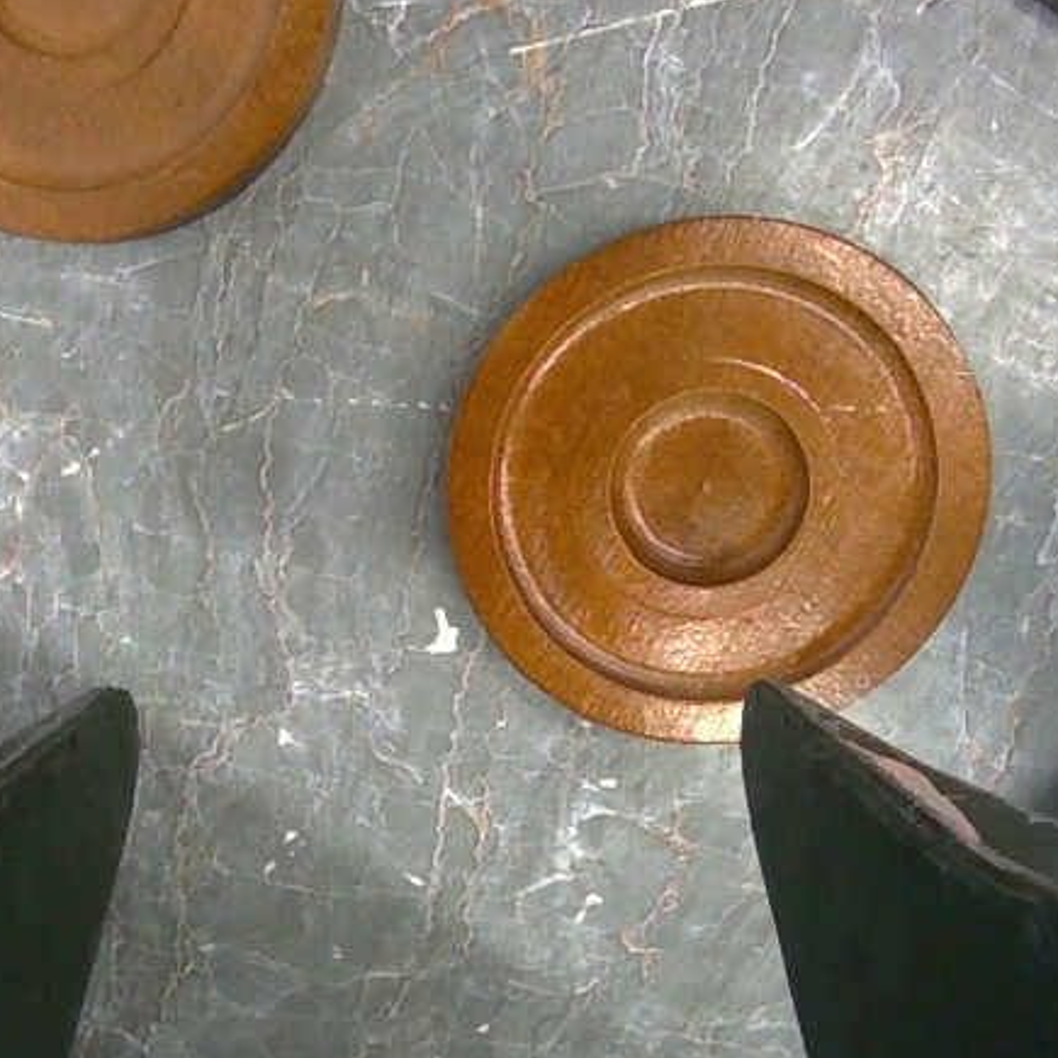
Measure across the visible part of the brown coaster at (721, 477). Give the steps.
Real size: about 10.7 cm
Edges: (458, 560), (976, 391)
Size in pixels = sqrt((976 - 458)^2 + (560 - 391)^2) = 545 px
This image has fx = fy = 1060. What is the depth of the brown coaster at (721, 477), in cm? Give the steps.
Distance from the camera = focal length * real size / size in pixels = 1060 * 10.7 / 545 = 20.8 cm
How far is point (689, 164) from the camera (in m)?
0.207
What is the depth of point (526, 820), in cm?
25.0
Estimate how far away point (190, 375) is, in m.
0.228
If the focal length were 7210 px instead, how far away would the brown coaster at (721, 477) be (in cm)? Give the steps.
Distance from the camera = focal length * real size / size in pixels = 7210 * 10.7 / 545 = 141.6 cm
